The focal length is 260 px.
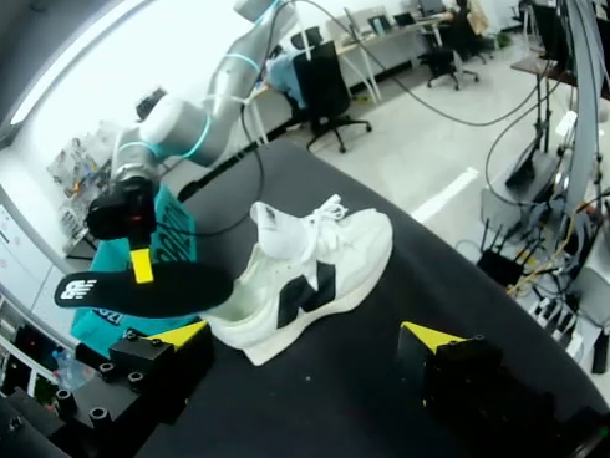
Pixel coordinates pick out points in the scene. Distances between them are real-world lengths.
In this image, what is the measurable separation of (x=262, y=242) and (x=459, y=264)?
0.845 feet

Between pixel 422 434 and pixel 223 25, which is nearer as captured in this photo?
pixel 422 434

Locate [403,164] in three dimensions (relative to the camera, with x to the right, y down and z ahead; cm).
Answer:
(71.9, -46.5, 177.9)

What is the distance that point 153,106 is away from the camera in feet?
7.054

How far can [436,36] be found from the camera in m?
2.461

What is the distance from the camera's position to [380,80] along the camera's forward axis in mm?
3360

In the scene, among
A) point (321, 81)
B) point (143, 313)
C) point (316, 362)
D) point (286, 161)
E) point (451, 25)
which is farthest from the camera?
point (451, 25)

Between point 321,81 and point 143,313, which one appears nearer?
point 143,313

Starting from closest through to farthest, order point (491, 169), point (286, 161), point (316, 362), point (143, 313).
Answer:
point (143, 313), point (316, 362), point (286, 161), point (491, 169)

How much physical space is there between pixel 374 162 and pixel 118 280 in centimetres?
195.2

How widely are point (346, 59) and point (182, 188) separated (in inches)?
104.60

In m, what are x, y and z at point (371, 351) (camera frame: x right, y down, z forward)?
(0.080, 0.147, 0.285)

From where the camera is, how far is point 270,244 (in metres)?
0.286

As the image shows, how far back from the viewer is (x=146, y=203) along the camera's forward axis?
32.0cm

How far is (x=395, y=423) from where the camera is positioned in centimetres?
21.0

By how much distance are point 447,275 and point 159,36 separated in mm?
3377

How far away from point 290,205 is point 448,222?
1.056 metres

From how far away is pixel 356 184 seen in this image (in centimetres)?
53.1

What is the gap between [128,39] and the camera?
6.210 ft

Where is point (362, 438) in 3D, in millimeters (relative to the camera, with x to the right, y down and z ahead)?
(62, 226, 212)

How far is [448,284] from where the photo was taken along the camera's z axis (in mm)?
297

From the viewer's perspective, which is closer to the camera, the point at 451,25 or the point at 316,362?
the point at 316,362

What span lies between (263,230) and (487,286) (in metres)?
0.282
